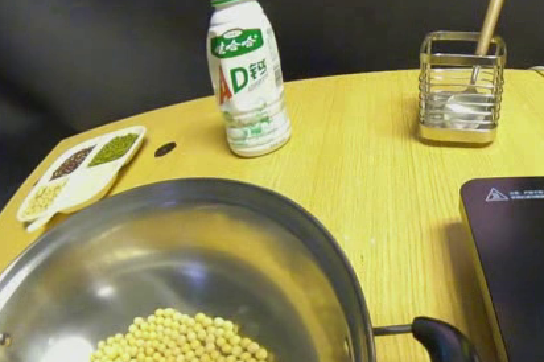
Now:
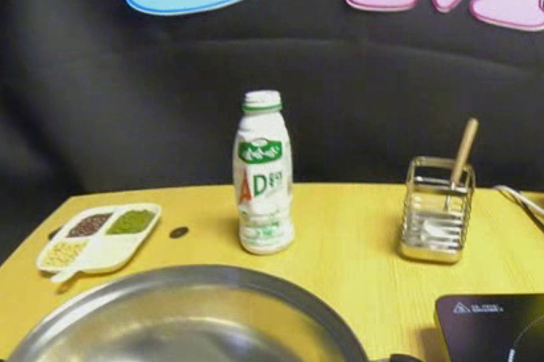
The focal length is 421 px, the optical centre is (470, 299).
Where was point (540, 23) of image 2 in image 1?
out of view
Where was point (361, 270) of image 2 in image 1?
[370, 163]
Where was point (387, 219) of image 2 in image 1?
[401, 103]
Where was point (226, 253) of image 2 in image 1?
[212, 161]
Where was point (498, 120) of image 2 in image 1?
[527, 6]
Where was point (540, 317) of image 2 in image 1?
out of view
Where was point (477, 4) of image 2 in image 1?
out of view
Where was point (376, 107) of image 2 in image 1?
out of view
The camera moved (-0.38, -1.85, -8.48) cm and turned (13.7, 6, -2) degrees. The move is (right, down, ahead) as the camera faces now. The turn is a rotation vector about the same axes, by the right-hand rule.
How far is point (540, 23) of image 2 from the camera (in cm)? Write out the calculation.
Match in image 1: out of view, so can't triangulate
Depth ≈ 59.7 cm
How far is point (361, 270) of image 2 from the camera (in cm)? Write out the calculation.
Match in image 1: (370, 163)
Lens distortion: too large to triangulate
Depth ≈ 45.2 cm
